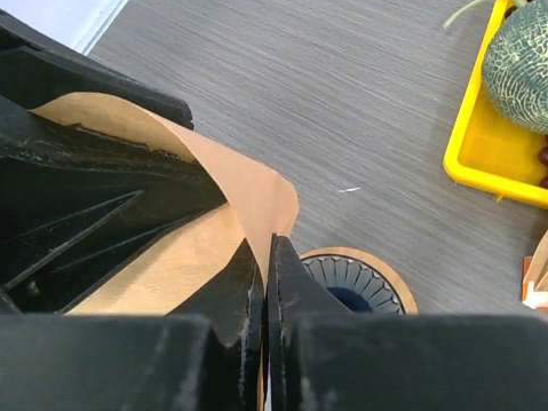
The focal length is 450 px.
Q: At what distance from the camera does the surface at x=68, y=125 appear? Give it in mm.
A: Approximately 121 millimetres.
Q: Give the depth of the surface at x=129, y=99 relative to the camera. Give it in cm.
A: About 16.2 centimetres.
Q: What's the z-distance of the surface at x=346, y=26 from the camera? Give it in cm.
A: 55.5 centimetres or so.
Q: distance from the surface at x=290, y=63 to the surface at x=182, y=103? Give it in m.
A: My estimate is 0.403 metres.
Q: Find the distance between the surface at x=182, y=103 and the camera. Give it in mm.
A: It's roughly 184 millimetres from the lens.
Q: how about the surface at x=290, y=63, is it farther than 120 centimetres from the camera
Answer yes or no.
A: No.
